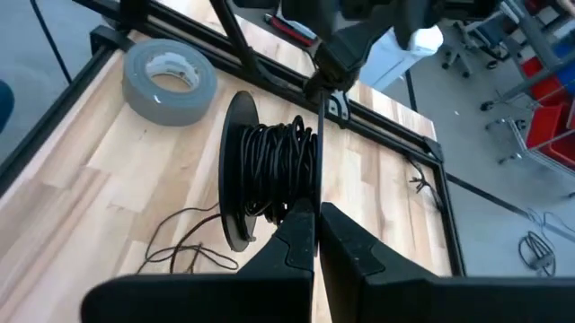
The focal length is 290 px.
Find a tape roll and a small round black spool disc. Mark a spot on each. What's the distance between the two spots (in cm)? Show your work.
Tape roll: at (158, 56), depth ≈ 44.8 cm
Small round black spool disc: at (238, 223), depth ≈ 12.0 cm
Difference across the image ≈ 26.3 cm
Depth difference = 44.8 − 12.0 = 32.8 cm
Distance = √(difference across the image² + depth difference²) = √(26.3² + 32.8²) = 42.0 cm
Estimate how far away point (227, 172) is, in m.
0.113
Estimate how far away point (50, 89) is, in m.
1.132
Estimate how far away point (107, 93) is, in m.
0.426
